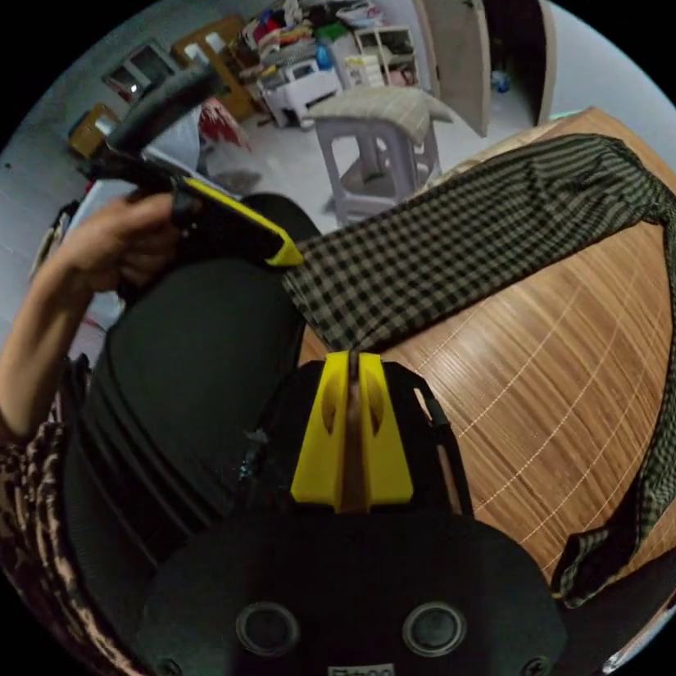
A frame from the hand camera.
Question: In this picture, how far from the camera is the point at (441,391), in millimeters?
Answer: 174 millimeters

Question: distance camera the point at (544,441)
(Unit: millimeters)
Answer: 130 millimeters

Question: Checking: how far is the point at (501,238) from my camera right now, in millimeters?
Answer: 189 millimeters

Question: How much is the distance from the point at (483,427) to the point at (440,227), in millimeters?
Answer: 198 millimeters

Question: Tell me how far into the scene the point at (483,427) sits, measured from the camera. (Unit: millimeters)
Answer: 155 millimeters

